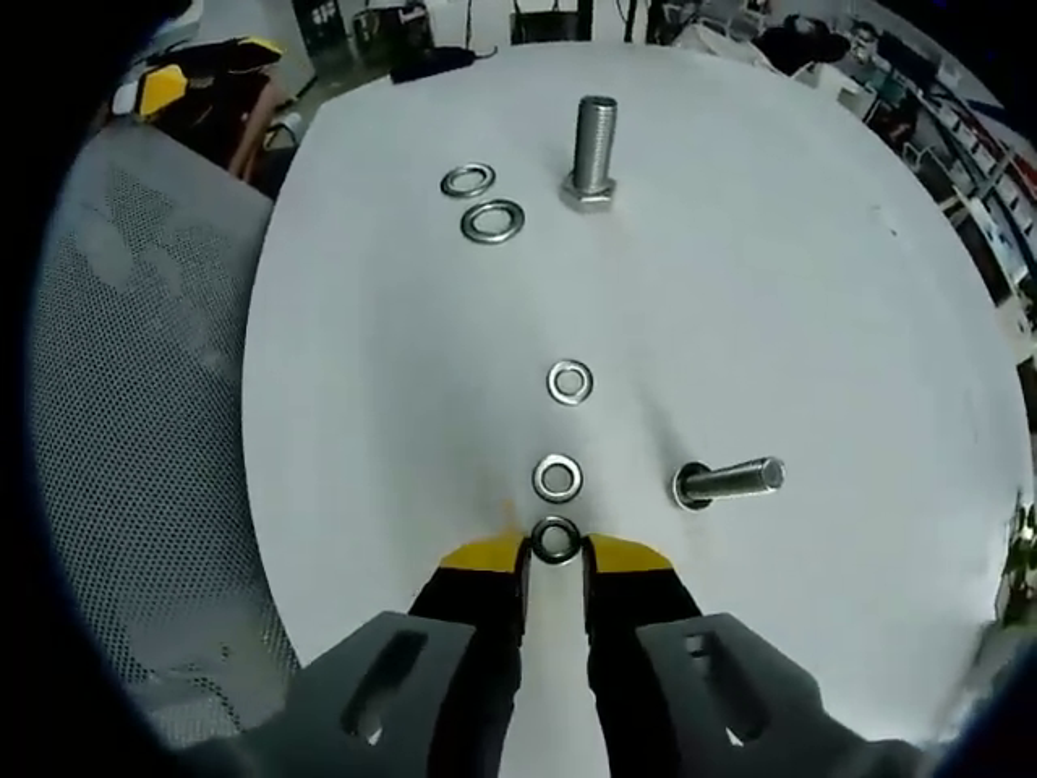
Question: Quick check: width of the washer at (556, 461)? Answer in a sentence.
Answer: The physical width of the washer at (556, 461) comes out to 19 millimetres.

Question: what is distance of the washer at (556, 461) to the camera
Answer in a sentence.
Answer: The range from the camera to the washer at (556, 461) is 134 millimetres.

